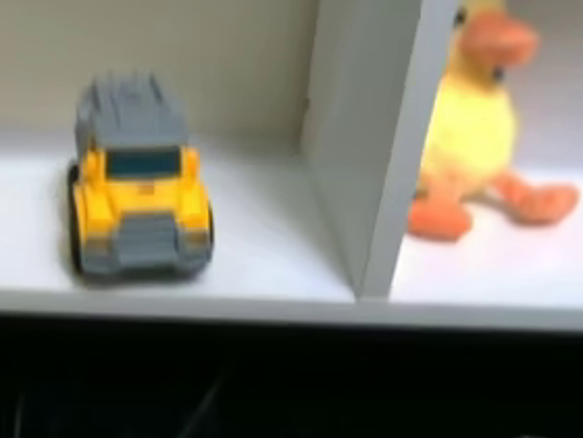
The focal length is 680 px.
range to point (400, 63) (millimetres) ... 276
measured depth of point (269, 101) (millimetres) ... 462
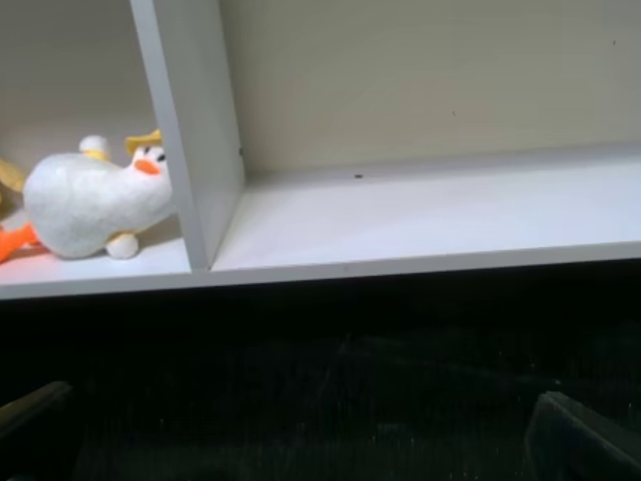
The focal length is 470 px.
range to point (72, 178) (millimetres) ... 324
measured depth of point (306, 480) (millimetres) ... 273
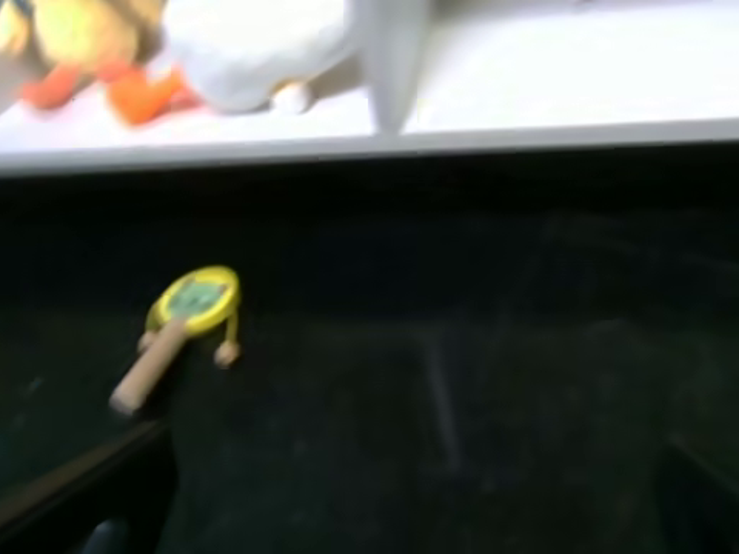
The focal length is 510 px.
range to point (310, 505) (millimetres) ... 234
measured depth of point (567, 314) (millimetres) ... 279
